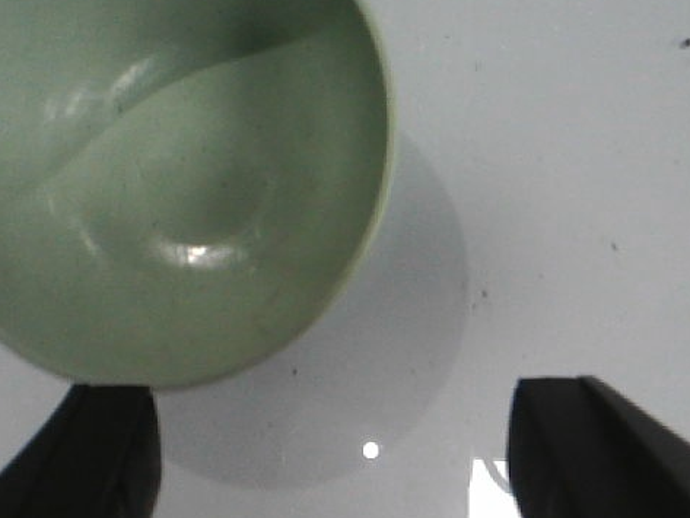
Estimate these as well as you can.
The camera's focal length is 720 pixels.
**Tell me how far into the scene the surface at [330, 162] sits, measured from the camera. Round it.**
9 inches

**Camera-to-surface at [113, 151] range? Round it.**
10 inches

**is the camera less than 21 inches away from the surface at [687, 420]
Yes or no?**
Yes

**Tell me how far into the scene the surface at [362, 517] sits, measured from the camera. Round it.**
10 inches

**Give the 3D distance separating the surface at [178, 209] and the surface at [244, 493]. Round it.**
4 inches

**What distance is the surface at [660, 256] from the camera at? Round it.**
10 inches

